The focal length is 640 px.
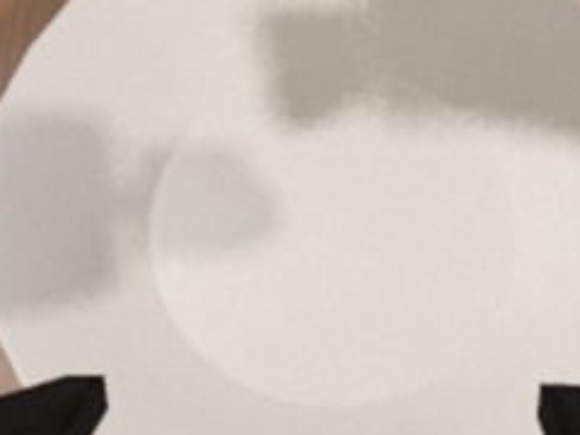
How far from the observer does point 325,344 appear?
24.7 cm

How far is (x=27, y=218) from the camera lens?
222mm

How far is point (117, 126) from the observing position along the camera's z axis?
217 millimetres

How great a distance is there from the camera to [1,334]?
9.15 inches

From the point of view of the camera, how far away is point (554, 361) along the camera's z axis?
0.231 m

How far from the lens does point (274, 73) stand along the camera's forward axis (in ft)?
0.695

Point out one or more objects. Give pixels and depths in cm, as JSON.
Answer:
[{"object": "plate", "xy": [329, 194], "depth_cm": 22.5}]

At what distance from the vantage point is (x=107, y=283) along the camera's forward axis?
0.239 m

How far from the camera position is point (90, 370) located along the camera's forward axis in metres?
0.244

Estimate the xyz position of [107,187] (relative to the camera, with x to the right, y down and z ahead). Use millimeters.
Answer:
(-61, -11, 226)
